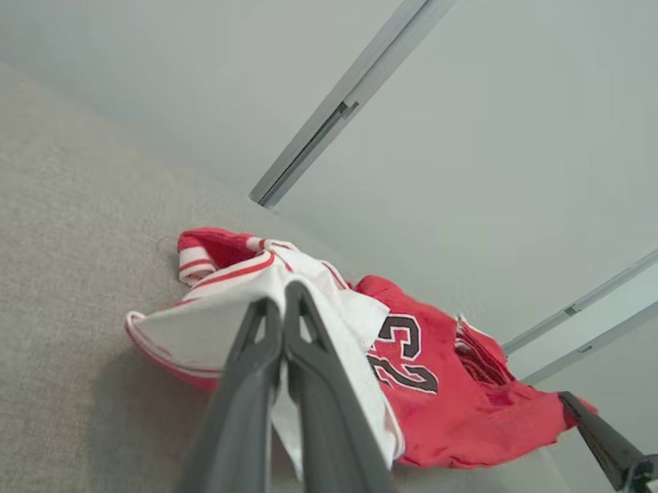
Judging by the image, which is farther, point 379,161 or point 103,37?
point 379,161

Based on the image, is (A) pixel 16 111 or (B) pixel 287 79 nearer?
(A) pixel 16 111

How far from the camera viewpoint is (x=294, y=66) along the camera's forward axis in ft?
2.12

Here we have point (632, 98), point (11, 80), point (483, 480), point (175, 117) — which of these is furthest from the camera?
point (632, 98)

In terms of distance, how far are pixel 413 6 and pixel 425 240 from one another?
0.51 meters

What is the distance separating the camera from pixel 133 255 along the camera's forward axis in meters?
0.24

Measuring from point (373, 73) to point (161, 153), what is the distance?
44.6 centimetres

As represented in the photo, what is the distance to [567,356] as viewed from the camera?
1.21 meters

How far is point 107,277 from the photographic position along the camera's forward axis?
216 mm

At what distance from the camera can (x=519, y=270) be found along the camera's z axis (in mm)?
1115

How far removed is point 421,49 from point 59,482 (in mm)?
752

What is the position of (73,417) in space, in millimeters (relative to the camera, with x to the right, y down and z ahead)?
(-113, 76, 153)

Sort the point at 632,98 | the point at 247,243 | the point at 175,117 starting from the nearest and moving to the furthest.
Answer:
1. the point at 247,243
2. the point at 175,117
3. the point at 632,98

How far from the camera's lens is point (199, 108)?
2.129 ft

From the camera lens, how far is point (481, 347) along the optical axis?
52.5cm

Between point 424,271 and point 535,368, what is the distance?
0.56 m

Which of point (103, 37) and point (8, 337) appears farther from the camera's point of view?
point (103, 37)

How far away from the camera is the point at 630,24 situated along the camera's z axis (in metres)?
0.74

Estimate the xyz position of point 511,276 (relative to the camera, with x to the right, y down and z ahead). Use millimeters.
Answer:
(514, 86, 1126)

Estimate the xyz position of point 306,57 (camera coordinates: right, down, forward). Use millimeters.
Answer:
(-38, -314, 643)

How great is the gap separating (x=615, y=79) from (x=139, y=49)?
889mm

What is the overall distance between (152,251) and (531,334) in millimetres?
1343

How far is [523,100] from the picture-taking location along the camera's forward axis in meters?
0.79
